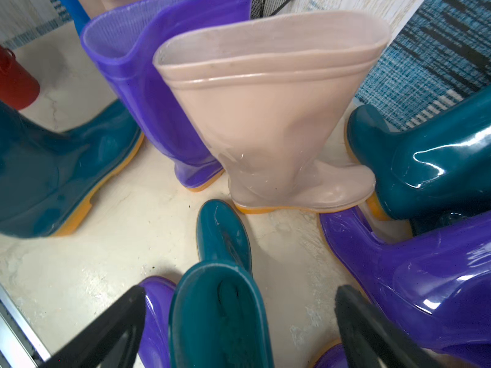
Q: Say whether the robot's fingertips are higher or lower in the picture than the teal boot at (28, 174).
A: lower
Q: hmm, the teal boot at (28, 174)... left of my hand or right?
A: left
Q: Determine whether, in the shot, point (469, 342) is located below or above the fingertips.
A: below
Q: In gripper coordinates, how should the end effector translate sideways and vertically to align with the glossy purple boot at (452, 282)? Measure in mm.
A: right by 267 mm / down by 137 mm
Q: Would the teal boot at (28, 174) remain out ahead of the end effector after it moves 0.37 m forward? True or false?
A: false
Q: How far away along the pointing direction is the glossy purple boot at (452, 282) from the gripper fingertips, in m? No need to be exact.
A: 0.12 m
